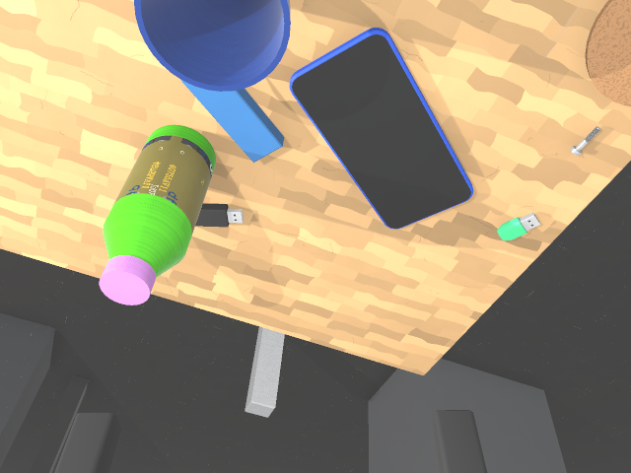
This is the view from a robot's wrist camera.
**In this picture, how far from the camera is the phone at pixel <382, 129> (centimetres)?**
40.6 centimetres

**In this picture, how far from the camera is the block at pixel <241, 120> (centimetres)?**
40.1 centimetres

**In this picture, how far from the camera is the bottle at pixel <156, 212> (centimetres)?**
35.1 centimetres

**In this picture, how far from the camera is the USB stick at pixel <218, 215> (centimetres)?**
46.7 centimetres

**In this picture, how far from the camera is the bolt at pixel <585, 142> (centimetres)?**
40.5 centimetres

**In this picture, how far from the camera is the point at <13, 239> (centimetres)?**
51.5 centimetres

